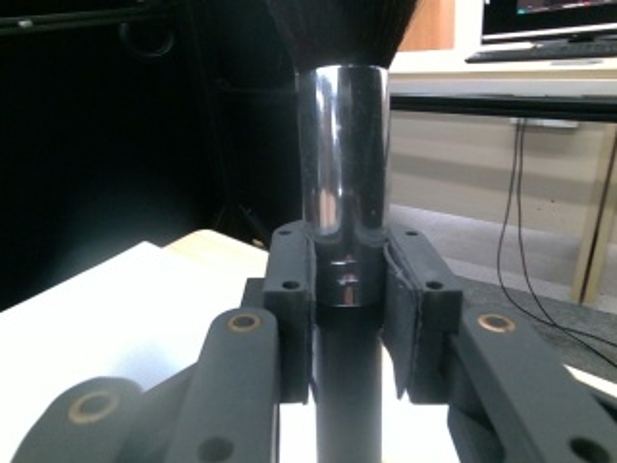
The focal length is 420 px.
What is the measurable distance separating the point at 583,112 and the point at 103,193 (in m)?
1.269

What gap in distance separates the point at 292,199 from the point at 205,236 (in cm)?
78.8

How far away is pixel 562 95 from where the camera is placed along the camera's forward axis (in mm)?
839

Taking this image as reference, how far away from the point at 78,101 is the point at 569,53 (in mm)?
1439

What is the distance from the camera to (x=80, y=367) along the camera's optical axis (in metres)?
0.406

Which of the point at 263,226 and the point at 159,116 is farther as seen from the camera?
the point at 263,226

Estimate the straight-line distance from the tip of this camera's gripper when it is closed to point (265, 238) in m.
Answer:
1.475

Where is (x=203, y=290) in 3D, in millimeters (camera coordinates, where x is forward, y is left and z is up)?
(501, 126, -70)

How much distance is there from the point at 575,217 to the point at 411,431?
1.193 metres

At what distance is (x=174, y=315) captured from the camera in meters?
0.462

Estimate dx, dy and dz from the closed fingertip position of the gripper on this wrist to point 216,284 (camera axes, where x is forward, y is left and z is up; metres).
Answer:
(0.396, 0.120, -0.058)

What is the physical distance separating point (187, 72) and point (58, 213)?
0.624 m

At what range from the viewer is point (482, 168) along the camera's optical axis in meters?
1.340

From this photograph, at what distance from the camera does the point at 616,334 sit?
126.1cm

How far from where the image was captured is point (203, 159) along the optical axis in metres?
1.568

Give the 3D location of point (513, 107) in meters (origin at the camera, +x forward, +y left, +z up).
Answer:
(0.861, -0.424, 0.257)

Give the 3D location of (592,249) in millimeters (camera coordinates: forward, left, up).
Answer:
(1254, -856, -55)

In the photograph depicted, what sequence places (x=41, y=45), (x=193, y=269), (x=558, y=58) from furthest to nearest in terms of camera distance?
(x=558, y=58)
(x=41, y=45)
(x=193, y=269)

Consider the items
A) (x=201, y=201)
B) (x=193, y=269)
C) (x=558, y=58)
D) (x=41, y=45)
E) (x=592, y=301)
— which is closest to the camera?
(x=193, y=269)

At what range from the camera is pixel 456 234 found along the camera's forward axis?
5.066 ft

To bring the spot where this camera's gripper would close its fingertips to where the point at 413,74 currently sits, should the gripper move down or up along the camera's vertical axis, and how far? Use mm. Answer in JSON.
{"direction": "up", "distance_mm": 498}

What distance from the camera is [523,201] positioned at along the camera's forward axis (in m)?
1.309

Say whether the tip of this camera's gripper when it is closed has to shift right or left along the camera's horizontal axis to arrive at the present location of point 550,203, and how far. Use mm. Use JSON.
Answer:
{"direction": "right", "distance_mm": 724}

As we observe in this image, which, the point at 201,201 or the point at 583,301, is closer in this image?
the point at 583,301

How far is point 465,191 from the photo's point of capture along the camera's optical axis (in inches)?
55.51

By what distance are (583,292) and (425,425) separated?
1.295 metres
